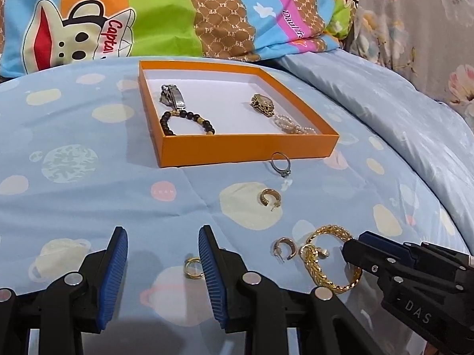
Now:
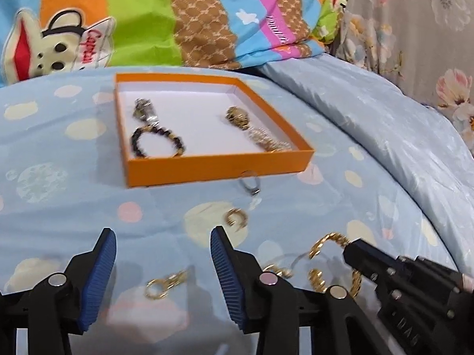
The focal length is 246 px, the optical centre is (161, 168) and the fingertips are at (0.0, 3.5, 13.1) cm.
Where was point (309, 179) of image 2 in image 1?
[335, 164]
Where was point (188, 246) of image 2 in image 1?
[226, 224]
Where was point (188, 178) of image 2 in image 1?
[220, 158]
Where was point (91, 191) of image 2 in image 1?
[122, 171]
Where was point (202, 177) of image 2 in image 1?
[234, 158]
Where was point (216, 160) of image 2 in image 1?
[249, 141]
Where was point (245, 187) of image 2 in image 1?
[275, 169]
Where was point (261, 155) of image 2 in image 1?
[290, 137]
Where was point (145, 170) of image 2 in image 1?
[178, 151]
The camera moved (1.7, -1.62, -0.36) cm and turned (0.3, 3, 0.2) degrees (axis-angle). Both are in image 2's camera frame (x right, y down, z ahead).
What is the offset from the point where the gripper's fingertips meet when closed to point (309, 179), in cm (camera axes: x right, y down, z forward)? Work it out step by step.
In image 1: (335, 164)
Lens distortion: too large to triangulate
Depth by eye ~ 24.4 cm
Right of the camera ~ 16.9 cm
Down from the camera ~ 1.3 cm
Offset = (right, down, depth) - fingertips = (16.9, 1.3, 24.4) - (0.0, 3.5, 13.1) = (16.9, -2.2, 11.3) cm
Is that point where the fingertips would close? no
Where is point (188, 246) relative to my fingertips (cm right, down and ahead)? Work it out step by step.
In image 1: (226, 224)
Lens distortion: small
Without the rotation = (226, 224) rotated by (-0.3, -3, -0.2) degrees = (213, 224)
Shift in x = 213 - 188 = 25 px
Pixels from centre = 213 - 161 = 52 px
Depth = (focal length * move right - pixels from centre * move ahead) / shift = (246 * 1.7 - 52 * (-0.36)) / 25 = (418.2 - (-18.72)) / 25 = 436.92 / 25 = 17.5 cm
Right of the camera ~ 2.0 cm
Down from the camera ~ 5.8 cm
Offset = (right, down, depth) - fingertips = (2.0, 5.8, 17.5) - (0.0, 3.5, 13.1) = (2.0, 2.3, 4.4) cm
Is that point where the fingertips would close? no
